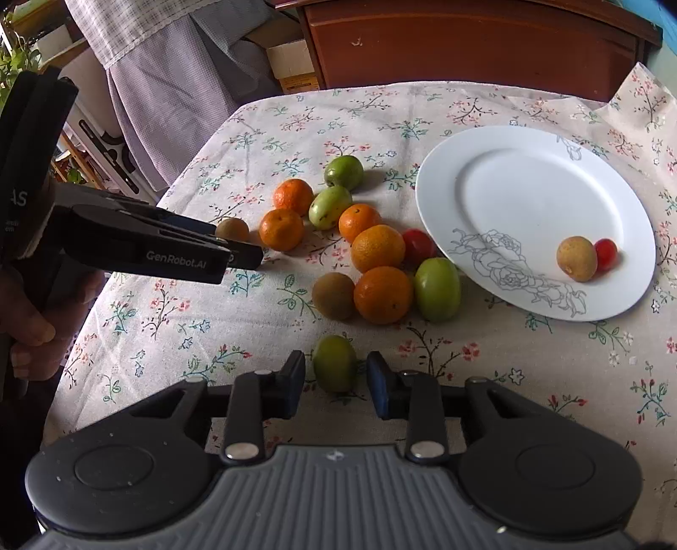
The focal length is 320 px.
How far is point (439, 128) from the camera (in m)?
0.281
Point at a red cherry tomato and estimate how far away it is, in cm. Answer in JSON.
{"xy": [419, 245], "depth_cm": 19.0}
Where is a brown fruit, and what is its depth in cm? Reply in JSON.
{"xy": [576, 257], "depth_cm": 14.8}
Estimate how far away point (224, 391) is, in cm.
9.2
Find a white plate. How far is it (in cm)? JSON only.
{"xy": [502, 193], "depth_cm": 21.3}
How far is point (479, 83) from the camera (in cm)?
31.0
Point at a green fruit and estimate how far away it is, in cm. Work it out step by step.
Pixel: (436, 279)
Edge pixels: (437, 257), (437, 322)
Apparent size = 322 - 257 = 65 px
True size: about 3.6 cm
Depth = focal length * true size / apparent size = 320 * 3.6 / 65 = 17.7 cm
